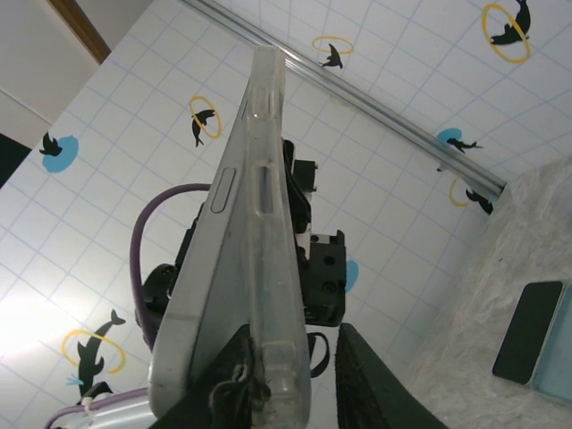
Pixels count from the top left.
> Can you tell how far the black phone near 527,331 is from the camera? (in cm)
46.1 centimeters
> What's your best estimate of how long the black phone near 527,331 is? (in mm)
144 millimeters
